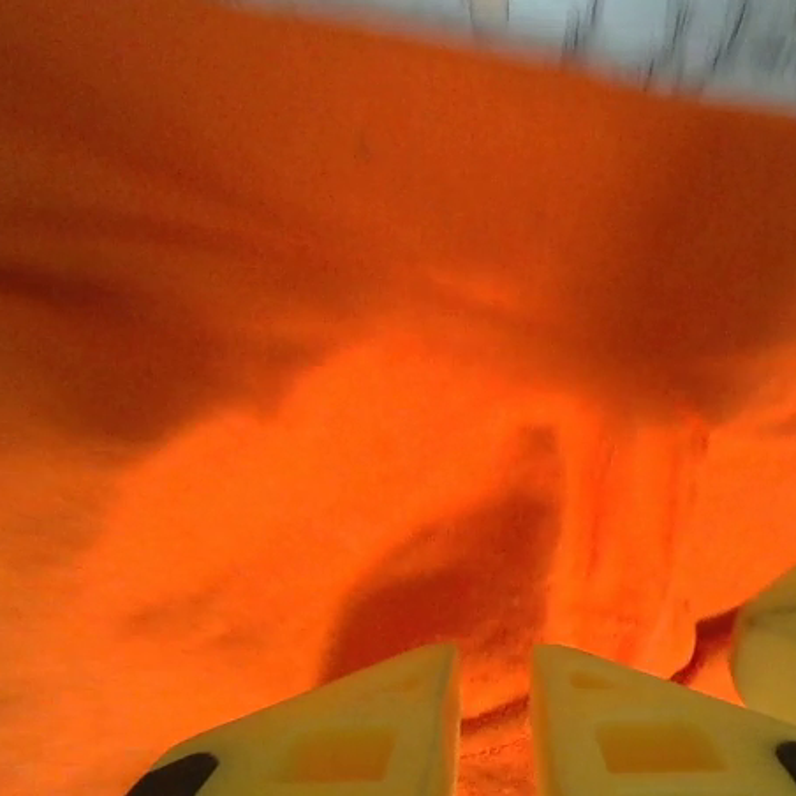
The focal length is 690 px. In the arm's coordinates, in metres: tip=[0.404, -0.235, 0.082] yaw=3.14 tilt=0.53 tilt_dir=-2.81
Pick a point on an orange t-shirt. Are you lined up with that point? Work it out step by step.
Orange t-shirt: pixel (442, 353)
Spot straight below the gripper: (358, 521)
Offset right in the image: about 0.021 m
Offset up in the image: about 0.034 m
Image right, in the arm's axes = (cos(yaw), sin(yaw)) = (cos(3.14), sin(3.14)) = (-1.000, 0.002)
Image up, in the arm's axes = (-sin(yaw), cos(yaw)) = (-0.002, -1.000)
Move = offset right * image right + offset up * image up = 0.021 * (-1.000, 0.002) + 0.034 * (-0.002, -1.000) = (-0.021, -0.034) m
New position = tip + move = (0.404, -0.235) + (-0.021, -0.034) = (0.383, -0.269) m
Length of the move = sqrt((-0.021)^2 + (-0.034)^2) = 0.040 m
Lined up (within 0.02 m)? 0.040 >= 0.02, so no
